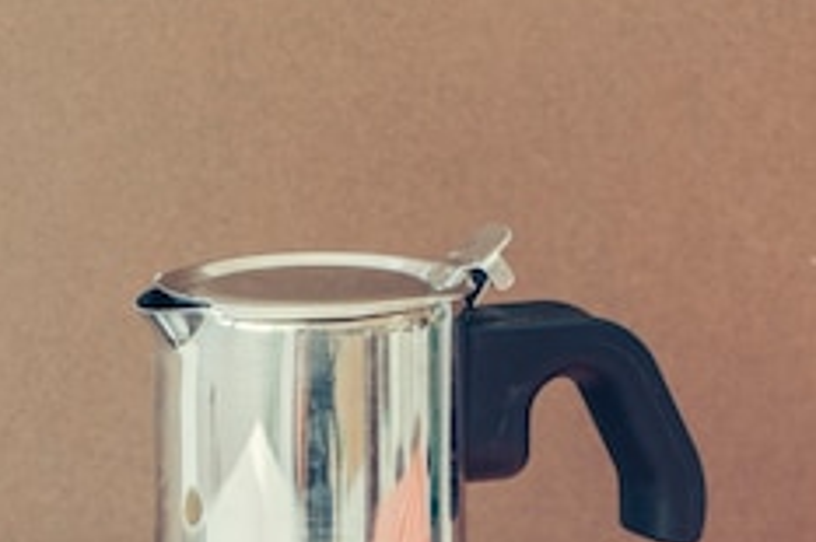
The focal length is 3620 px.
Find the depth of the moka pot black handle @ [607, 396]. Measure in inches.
38.5 inches
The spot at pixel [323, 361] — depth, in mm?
921 millimeters
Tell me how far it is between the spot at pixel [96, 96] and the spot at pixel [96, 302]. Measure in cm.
6.2 centimeters
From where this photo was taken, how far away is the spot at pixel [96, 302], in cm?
108.2 centimeters
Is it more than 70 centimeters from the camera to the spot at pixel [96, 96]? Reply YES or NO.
YES
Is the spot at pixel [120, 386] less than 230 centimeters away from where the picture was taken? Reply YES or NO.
YES
